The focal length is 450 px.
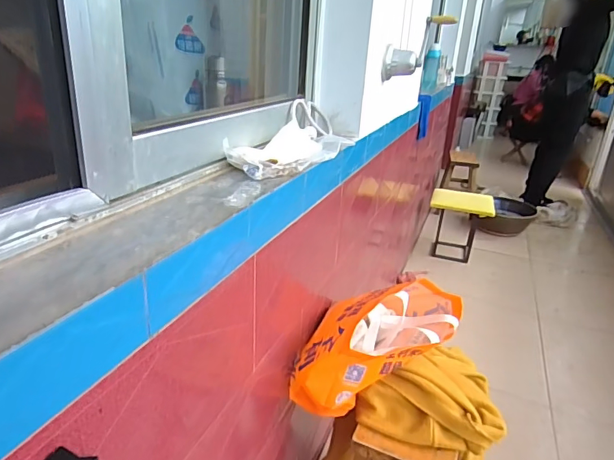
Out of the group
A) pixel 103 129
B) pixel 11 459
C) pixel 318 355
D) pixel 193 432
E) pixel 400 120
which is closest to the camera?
pixel 11 459

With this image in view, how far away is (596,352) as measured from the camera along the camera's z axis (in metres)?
1.908

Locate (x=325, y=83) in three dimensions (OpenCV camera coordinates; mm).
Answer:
(41, -323, 996)

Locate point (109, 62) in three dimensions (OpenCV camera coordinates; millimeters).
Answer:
(-206, -174, 455)

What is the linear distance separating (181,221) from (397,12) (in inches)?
33.31

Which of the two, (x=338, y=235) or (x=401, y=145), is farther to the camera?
(x=401, y=145)

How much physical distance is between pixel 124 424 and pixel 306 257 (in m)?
0.467

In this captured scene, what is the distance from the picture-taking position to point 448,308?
0.960m

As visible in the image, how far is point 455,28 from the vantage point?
2.475m

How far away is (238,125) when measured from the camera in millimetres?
728

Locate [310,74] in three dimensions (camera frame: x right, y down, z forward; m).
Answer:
(0.006, -0.331, 0.957)

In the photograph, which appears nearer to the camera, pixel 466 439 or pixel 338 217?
pixel 466 439

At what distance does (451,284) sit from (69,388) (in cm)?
203.7

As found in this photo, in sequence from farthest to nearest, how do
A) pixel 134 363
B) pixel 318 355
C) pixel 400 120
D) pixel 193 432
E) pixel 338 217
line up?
pixel 400 120 > pixel 338 217 > pixel 318 355 > pixel 193 432 > pixel 134 363

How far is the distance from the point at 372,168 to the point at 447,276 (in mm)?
1200

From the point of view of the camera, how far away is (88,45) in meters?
0.427

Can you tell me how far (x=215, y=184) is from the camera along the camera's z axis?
0.637 meters

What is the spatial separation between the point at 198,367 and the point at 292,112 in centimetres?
55.2

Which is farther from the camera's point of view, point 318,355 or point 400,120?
point 400,120

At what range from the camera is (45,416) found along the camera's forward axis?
0.319m

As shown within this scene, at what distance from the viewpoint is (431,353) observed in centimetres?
95.6

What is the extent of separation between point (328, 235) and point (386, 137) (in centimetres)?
48.9

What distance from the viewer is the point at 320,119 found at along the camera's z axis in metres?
1.021
